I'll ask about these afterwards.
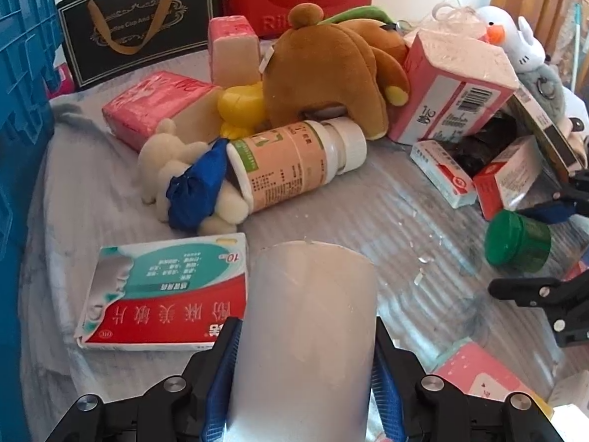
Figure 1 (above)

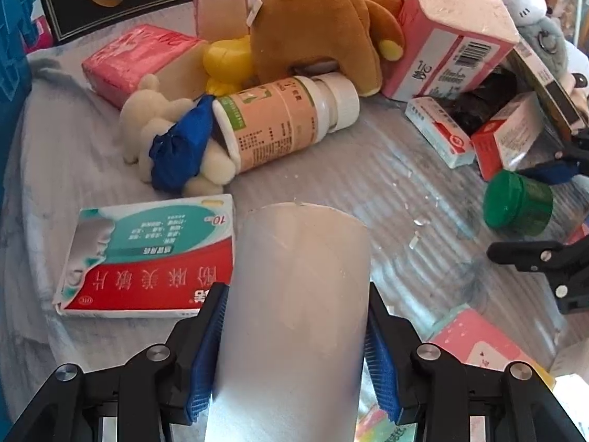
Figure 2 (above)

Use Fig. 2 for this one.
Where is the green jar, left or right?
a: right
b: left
a
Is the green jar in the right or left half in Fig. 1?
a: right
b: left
a
